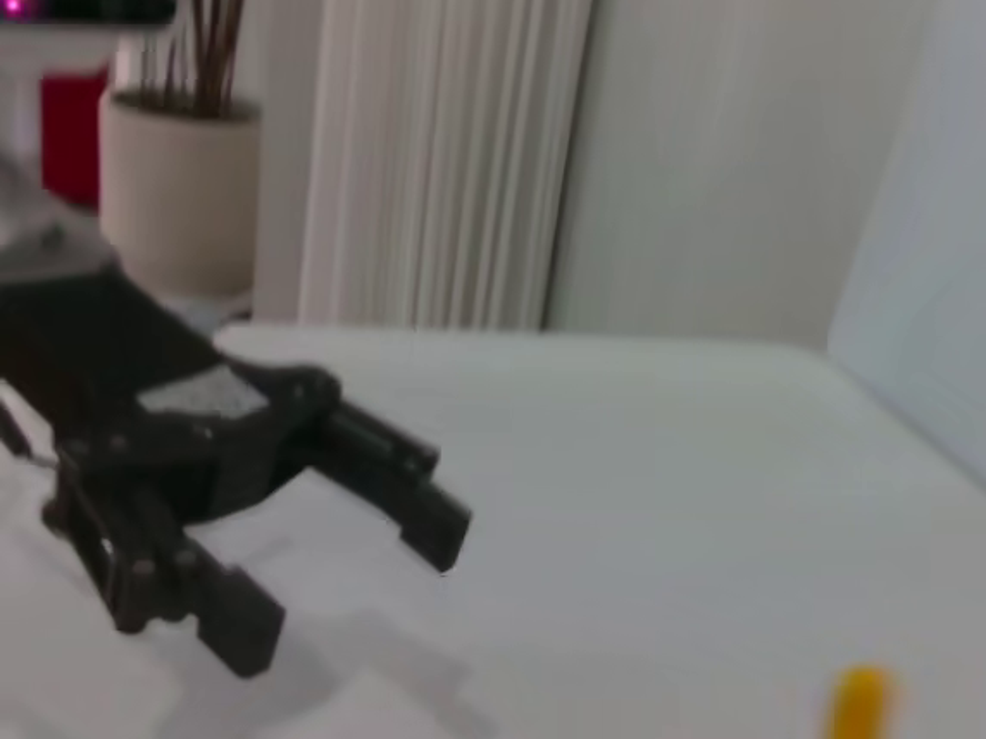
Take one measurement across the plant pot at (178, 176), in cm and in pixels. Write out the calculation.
True size ≈ 37.4 cm
Edges: (173, 294), (180, 117)
Size in pixels = √((180 - 173)² + (294 - 117)²) = 177 px
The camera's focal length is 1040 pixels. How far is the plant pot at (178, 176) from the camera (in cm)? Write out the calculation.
Depth = focal length · true size / size in pixels = 1040 · 37.4 / 177 = 219.8 cm
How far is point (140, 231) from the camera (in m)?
2.171
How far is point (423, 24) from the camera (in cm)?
171.4
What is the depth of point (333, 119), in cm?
174.5
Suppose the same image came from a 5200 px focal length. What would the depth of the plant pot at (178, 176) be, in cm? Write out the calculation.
Depth = focal length · true size / size in pixels = 5200 · 37.4 / 177 = 1098.8 cm
